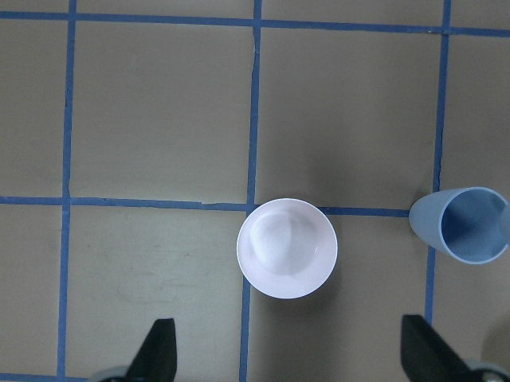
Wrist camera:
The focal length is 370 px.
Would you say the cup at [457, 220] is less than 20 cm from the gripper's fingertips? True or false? false
